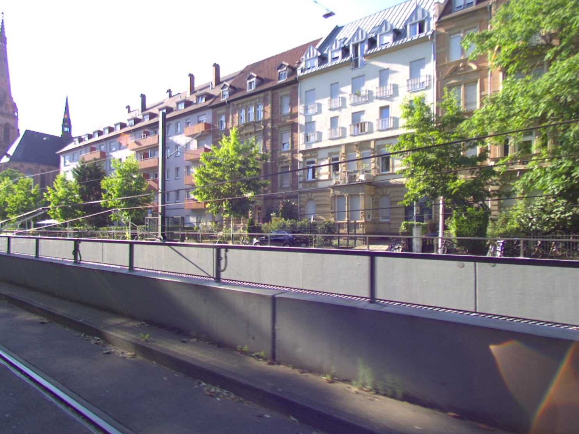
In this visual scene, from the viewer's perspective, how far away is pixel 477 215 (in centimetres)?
2193

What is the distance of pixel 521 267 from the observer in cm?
954

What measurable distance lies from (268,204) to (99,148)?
126ft

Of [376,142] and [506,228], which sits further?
[376,142]

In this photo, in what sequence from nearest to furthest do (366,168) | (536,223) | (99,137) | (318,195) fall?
(536,223) < (366,168) < (318,195) < (99,137)

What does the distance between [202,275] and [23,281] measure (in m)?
8.65

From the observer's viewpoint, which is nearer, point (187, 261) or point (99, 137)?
point (187, 261)

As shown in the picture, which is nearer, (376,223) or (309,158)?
(376,223)

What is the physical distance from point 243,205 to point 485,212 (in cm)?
1507

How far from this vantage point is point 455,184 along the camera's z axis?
17.8m

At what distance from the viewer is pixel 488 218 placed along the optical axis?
22117 millimetres

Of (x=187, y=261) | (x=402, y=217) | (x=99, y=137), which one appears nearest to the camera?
(x=187, y=261)

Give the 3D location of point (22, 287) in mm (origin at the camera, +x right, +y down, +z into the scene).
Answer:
(-6000, 1533, 8339)

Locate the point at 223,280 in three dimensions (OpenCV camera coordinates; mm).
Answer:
(-2712, 2515, 15722)

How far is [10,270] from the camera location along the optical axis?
8817mm

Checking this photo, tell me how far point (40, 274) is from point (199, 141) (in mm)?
40548

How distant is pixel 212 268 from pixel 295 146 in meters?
23.2

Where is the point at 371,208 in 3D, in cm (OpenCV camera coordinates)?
(664, -63, 3230)

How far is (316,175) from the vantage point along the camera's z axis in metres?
35.8

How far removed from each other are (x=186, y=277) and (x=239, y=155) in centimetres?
1352

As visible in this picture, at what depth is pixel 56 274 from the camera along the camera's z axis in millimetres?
7127

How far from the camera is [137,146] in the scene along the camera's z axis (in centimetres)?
5274

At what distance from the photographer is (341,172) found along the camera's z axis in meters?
34.1
